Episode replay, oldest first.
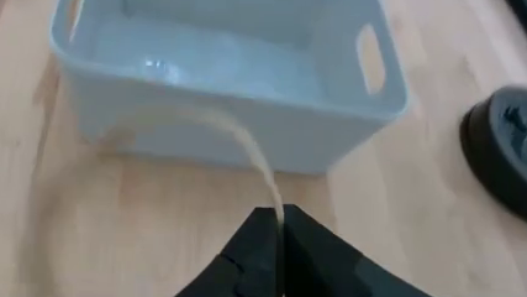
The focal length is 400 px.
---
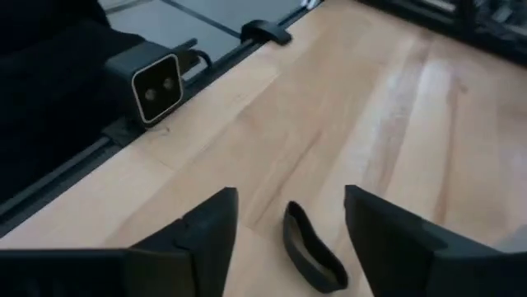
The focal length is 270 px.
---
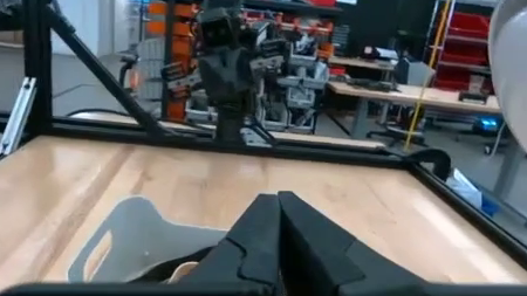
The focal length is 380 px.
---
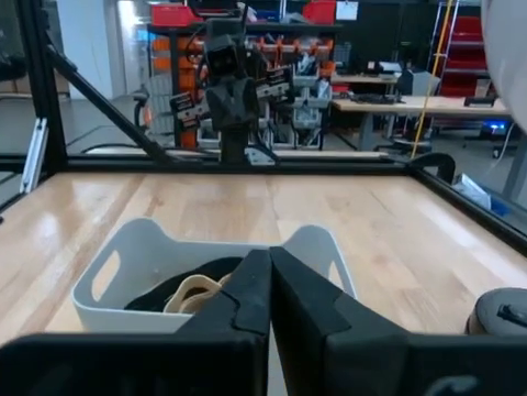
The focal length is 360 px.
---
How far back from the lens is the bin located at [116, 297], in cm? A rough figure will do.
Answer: Relative to the camera, the bin located at [116, 297] sits at a depth of 30cm.
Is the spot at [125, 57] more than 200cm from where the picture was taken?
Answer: yes
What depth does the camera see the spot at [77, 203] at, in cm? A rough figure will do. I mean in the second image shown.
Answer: Relative to the camera, the spot at [77, 203] sits at a depth of 16cm.
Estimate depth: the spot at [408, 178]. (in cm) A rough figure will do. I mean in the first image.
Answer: In camera coordinates, the spot at [408, 178] has a depth of 31cm.
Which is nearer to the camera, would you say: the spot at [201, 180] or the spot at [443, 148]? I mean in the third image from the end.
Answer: Of the spot at [201, 180] and the spot at [443, 148], the shallower in depth is the spot at [201, 180].
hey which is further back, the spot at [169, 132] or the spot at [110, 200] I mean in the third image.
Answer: Given the spot at [169, 132] and the spot at [110, 200], the farther one from the lens is the spot at [169, 132].
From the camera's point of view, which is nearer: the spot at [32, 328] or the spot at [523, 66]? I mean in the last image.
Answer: Checking the spot at [32, 328] against the spot at [523, 66], the one with less depth is the spot at [523, 66].
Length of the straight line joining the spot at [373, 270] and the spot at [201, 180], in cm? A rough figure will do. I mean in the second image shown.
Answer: As the crow flies, the spot at [373, 270] to the spot at [201, 180] is 13cm.
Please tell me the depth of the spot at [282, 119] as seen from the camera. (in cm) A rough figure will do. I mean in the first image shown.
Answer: From where the picture was taken, the spot at [282, 119] is about 22cm away.
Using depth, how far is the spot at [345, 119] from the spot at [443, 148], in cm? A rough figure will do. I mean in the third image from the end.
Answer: A straight line from the spot at [345, 119] to the spot at [443, 148] would be 10cm long.
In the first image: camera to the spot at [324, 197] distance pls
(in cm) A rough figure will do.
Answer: Relative to the camera, the spot at [324, 197] sits at a depth of 28cm.
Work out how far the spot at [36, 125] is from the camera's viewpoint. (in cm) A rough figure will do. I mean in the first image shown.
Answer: The picture puts the spot at [36, 125] at a depth of 24cm.
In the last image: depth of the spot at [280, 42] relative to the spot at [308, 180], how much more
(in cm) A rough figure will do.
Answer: Depth-wise, the spot at [280, 42] exceeds the spot at [308, 180] by 138cm.
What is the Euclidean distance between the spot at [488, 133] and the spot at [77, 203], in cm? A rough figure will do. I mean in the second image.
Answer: Measured in 3D, the distance from the spot at [488, 133] to the spot at [77, 203] is 38cm.
